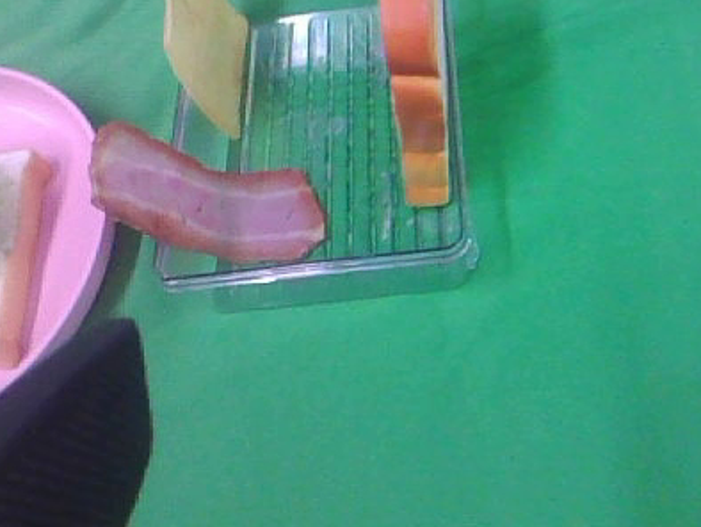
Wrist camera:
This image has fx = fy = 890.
### would 5.5 in of forward travel leave the gripper short of the pink meat strip seen at (262,214)
(Y/N)
Y

### Which way must you shift to be aligned with the pink meat strip seen at (262,214): left or right? Tell me briefly.
Going by the photo, left.

